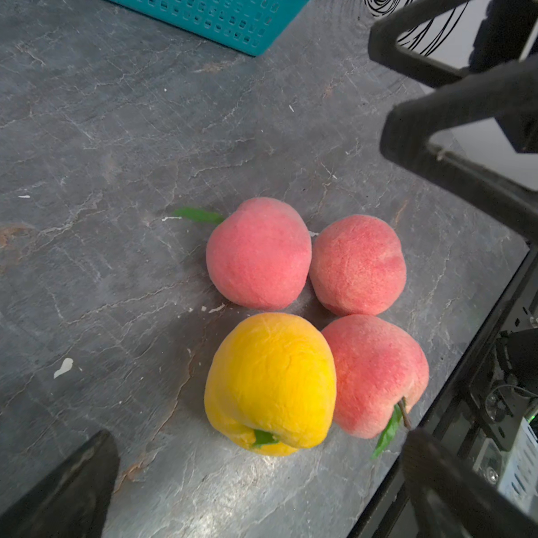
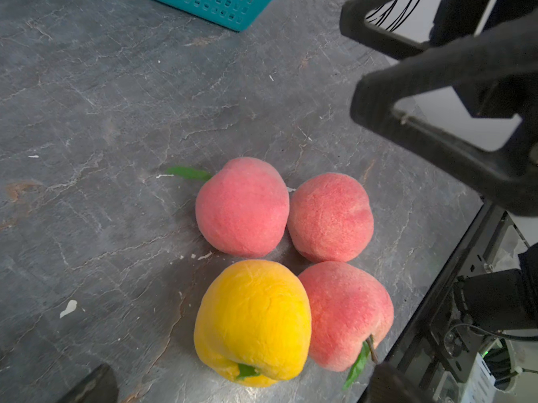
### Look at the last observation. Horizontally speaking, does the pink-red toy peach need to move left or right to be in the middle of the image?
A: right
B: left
B

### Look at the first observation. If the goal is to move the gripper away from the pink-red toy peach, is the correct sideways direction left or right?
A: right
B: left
B

